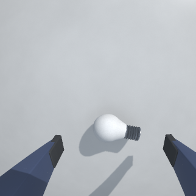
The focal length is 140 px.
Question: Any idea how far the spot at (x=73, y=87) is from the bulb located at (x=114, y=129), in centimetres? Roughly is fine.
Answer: 6 cm or so.

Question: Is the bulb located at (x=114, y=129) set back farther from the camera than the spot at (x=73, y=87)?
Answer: No

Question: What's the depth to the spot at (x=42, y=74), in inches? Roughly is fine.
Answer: Roughly 5 in.

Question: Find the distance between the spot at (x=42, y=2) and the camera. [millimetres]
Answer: Close to 119 mm.

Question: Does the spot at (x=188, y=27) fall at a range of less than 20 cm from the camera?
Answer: Yes

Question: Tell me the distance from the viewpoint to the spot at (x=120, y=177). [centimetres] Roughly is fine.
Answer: Close to 15 cm.

